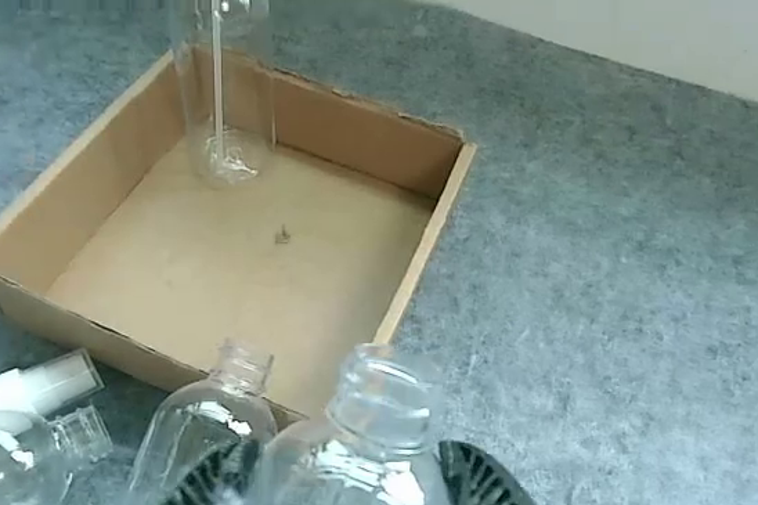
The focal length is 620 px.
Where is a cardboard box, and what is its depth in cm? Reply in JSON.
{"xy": [134, 263], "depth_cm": 28.0}
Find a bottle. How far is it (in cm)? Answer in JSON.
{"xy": [220, 35], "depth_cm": 24.9}
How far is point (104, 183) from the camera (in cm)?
27.9
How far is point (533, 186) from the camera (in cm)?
33.8
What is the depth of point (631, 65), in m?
0.41
